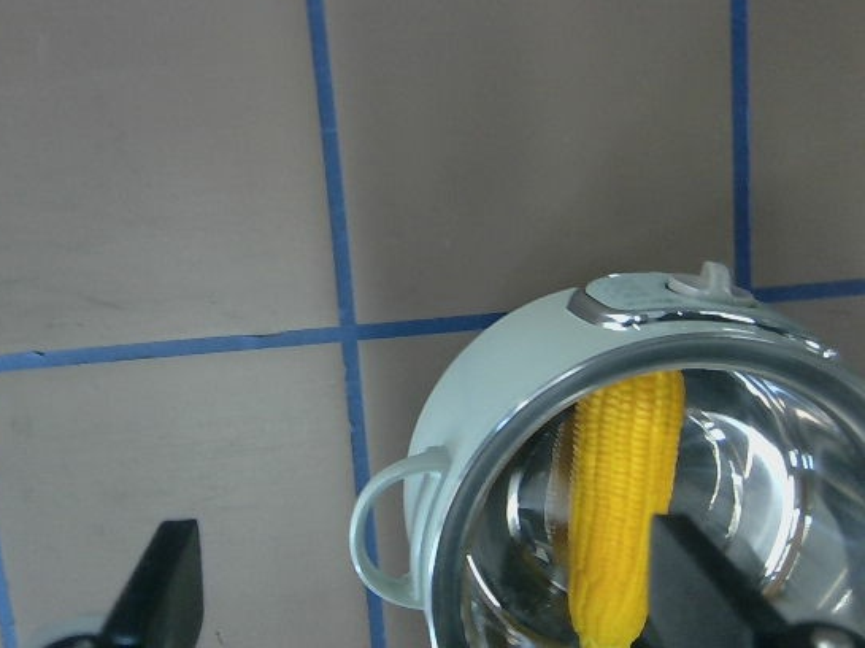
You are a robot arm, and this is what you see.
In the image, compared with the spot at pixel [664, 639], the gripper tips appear higher.
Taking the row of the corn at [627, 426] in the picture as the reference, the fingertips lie below it.
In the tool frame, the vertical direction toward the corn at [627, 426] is down.
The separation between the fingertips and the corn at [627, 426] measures 9.0 inches.
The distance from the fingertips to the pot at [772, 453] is 12.3 inches.
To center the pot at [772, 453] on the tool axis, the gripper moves 8.2 inches to the right and 2.6 inches down.
